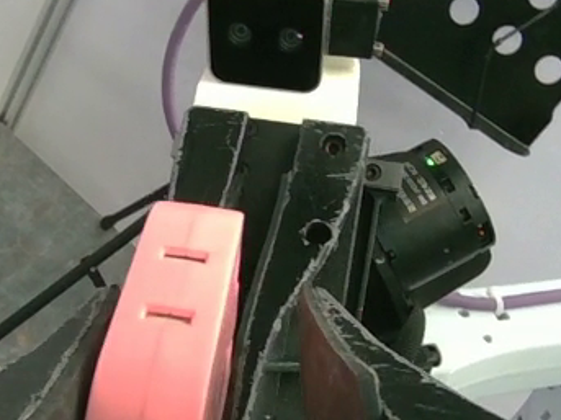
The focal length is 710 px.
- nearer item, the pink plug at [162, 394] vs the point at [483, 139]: the pink plug at [162, 394]
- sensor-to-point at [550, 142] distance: 79.9 centimeters
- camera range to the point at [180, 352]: 10.5 centimeters
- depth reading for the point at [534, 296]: 41.7 centimeters
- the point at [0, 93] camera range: 102.2 centimeters
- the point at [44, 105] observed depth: 103.1 centimeters
